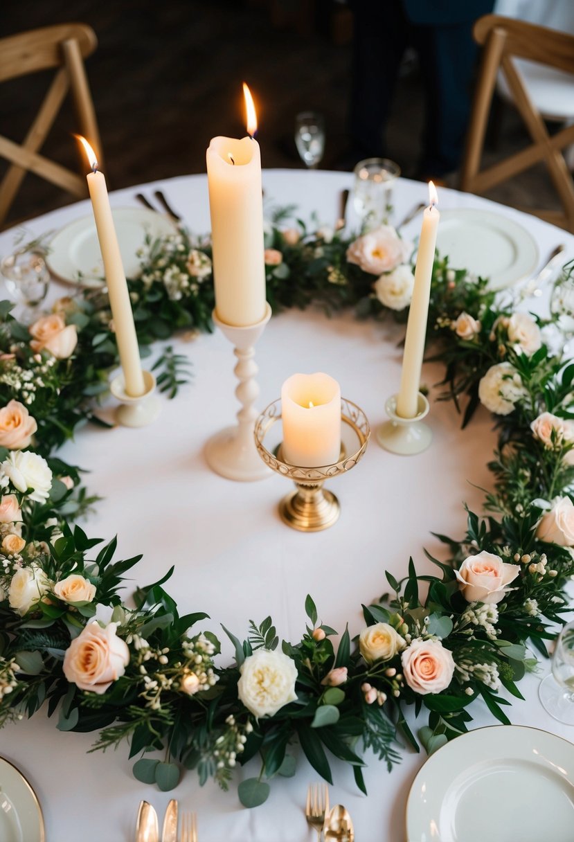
- Euclidean the gold candle stand at [312, 480]–the white dinner plate at [86, 250]: 41.3cm.
- d(the small pillar candle at [311, 420], the white candle holder at [241, 435]): 13.7cm.
- depth of the small pillar candle at [311, 420]: 80.6cm.
- distance camera to the white dinner plate at [86, 250]: 112.1cm.
- distance camera to the spot at pixel [165, 545]: 88.4cm.
- the gold candle stand at [312, 480] camera distance: 82.7cm.
- true distance the spot at pixel [165, 545] to the spot at pixel [29, 248]: 31.6cm.
